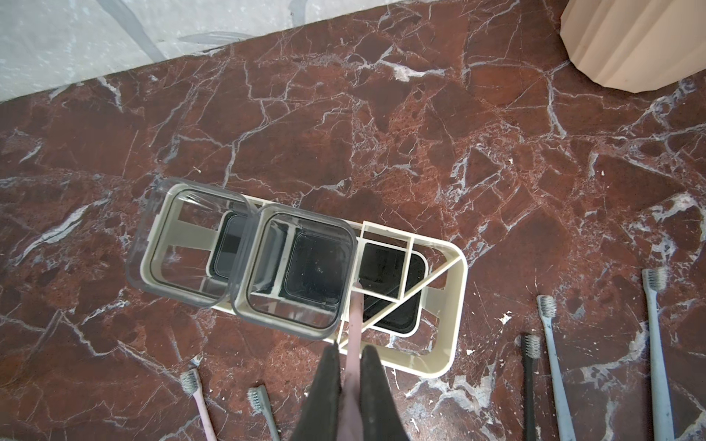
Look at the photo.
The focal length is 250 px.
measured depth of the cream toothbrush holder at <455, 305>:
16 cm.
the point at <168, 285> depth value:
18 cm.
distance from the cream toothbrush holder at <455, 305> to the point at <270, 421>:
22 cm.
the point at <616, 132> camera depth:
29 cm.
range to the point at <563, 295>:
26 cm.
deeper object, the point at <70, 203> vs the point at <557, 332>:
The point at <70, 203>.
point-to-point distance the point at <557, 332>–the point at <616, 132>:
23 cm.
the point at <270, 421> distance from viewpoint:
24 cm.
